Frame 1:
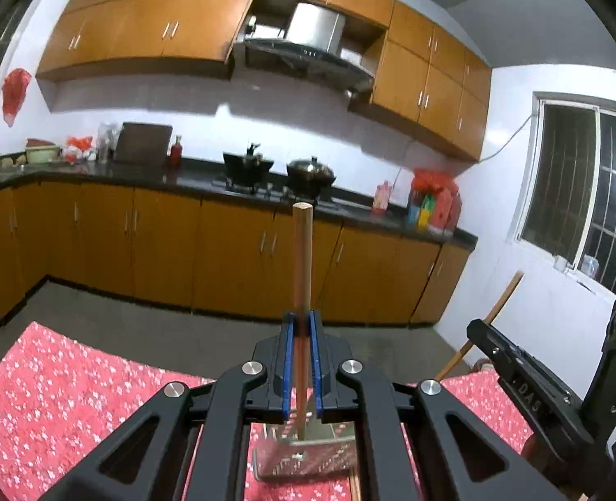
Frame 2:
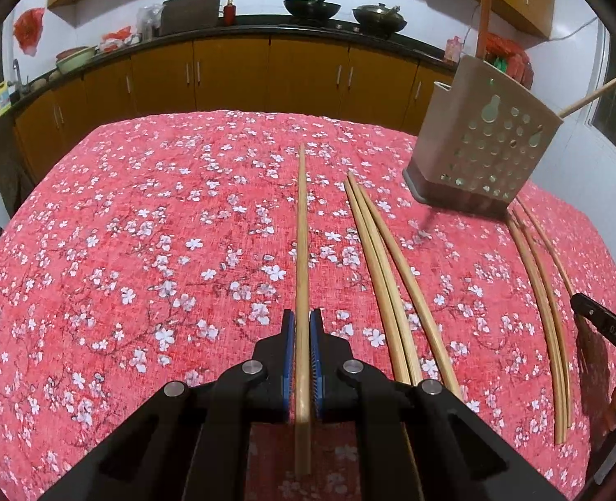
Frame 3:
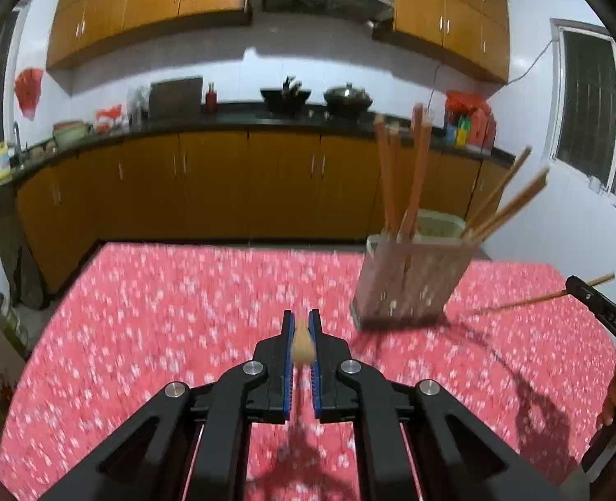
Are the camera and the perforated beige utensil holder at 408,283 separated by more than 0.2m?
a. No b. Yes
b
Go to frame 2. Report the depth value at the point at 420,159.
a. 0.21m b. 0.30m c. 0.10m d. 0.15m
a
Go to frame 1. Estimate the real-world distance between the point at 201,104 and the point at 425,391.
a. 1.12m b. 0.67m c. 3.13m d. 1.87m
d
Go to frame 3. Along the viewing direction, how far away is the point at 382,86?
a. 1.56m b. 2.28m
a
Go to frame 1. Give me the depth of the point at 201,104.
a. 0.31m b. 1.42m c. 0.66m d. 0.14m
b
